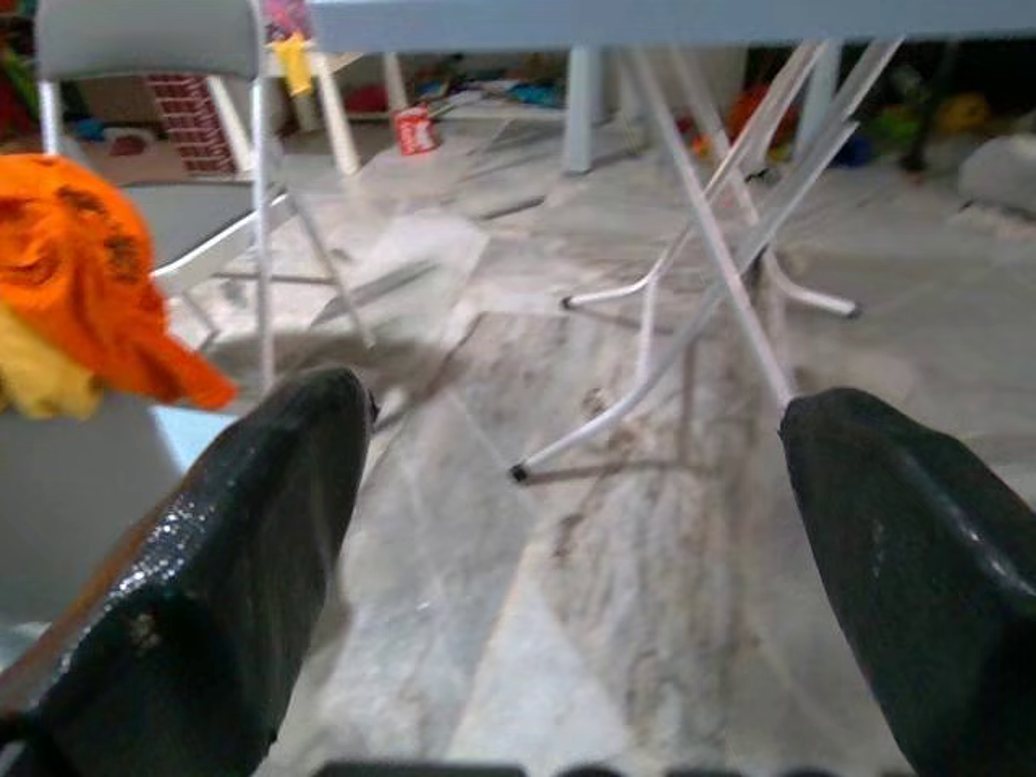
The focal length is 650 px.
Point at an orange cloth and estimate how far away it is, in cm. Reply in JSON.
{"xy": [76, 251], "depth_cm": 46.2}
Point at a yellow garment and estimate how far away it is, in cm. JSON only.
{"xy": [44, 384], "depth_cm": 45.6}
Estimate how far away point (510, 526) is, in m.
1.01
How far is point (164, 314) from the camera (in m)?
0.54
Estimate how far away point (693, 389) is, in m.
1.20
